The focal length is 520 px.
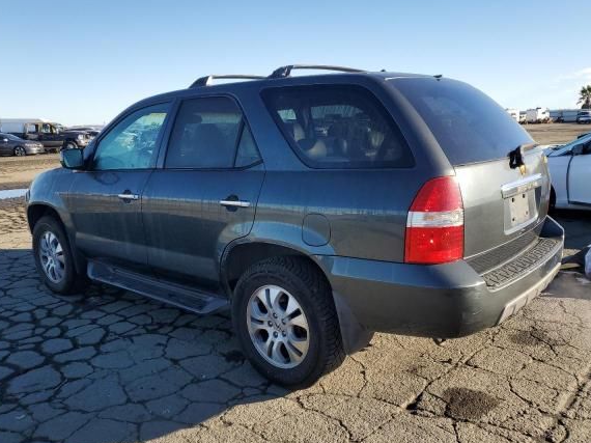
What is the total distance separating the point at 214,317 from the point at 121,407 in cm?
139

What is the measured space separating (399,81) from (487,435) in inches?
75.9

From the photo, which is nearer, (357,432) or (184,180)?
(357,432)

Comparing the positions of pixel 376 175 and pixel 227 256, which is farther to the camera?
pixel 227 256

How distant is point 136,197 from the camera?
3.92m

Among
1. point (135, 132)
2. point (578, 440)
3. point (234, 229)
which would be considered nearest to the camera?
point (578, 440)

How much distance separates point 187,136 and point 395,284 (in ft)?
6.39

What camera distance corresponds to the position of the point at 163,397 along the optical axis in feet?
9.98

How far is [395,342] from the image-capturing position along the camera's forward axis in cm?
371

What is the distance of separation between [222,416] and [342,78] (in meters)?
2.00

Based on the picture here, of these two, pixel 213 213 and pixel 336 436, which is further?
pixel 213 213

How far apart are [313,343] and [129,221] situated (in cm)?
190

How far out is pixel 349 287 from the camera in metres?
2.75

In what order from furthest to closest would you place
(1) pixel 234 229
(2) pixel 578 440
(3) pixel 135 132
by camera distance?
(3) pixel 135 132 > (1) pixel 234 229 > (2) pixel 578 440

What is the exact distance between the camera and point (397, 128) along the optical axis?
272cm

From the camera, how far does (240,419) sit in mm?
2815

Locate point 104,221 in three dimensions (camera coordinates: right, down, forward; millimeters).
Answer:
(-1573, 0, 4267)

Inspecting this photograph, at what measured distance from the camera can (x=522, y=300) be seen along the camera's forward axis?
9.44 feet

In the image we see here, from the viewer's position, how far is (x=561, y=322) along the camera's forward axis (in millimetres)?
3984

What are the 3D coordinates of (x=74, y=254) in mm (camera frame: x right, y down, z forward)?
(-1988, 298, 4656)

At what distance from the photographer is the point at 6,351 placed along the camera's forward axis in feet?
12.1

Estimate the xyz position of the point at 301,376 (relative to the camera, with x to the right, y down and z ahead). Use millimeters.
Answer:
(32, 894, 3026)

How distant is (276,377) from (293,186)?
1149mm
